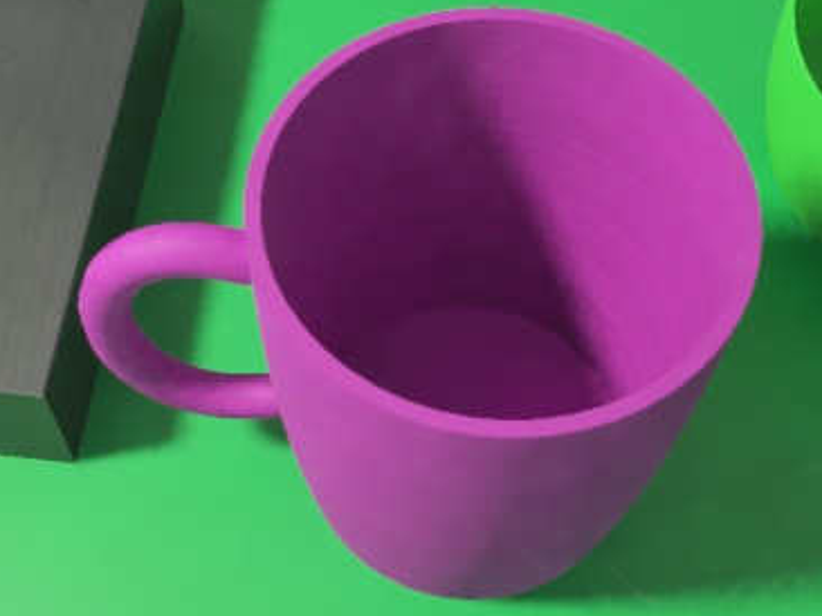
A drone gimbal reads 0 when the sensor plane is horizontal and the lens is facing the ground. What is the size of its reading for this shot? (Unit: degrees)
30
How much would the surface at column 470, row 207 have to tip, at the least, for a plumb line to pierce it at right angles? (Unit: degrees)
85
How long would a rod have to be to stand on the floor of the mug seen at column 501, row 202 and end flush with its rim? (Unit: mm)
94
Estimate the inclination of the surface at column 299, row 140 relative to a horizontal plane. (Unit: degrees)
90
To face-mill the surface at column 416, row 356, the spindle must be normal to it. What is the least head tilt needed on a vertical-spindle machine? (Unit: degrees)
0
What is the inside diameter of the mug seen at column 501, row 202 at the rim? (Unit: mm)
82
